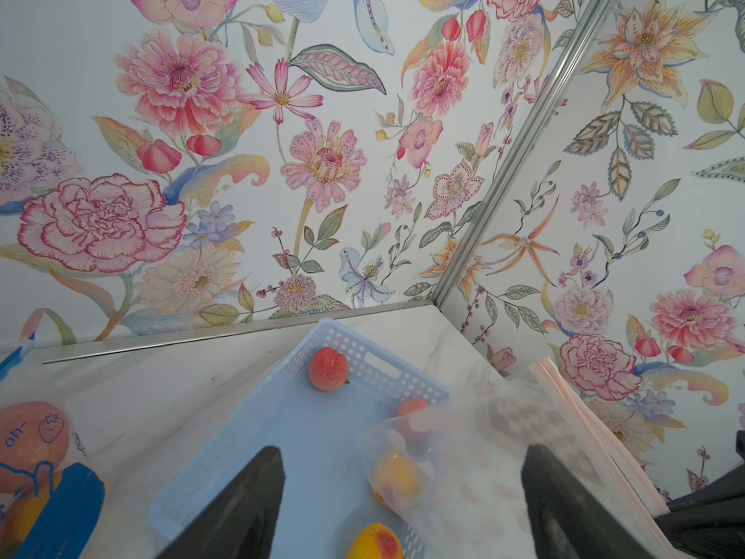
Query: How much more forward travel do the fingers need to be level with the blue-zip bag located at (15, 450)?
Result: Something like 11.2 centimeters.
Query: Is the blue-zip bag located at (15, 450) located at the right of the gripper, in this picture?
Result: no
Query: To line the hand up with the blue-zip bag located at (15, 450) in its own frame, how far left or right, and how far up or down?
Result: It's 30.6 centimeters left and 14.2 centimeters down in the gripper's frame.
